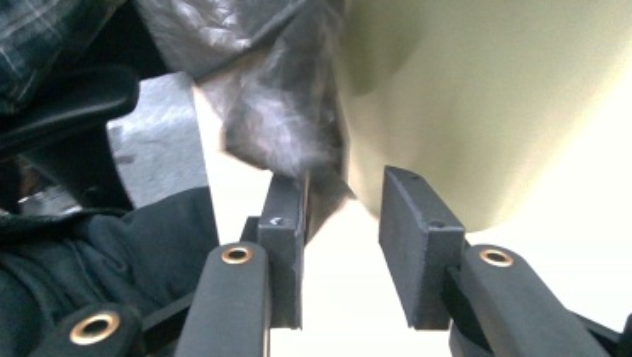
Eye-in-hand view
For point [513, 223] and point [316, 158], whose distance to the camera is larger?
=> point [513, 223]
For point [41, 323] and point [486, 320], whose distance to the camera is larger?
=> point [41, 323]
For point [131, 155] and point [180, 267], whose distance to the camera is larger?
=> point [131, 155]
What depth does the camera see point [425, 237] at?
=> about 75 millimeters
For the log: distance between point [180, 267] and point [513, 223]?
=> about 281 millimeters
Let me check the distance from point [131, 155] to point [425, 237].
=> about 1573 millimeters
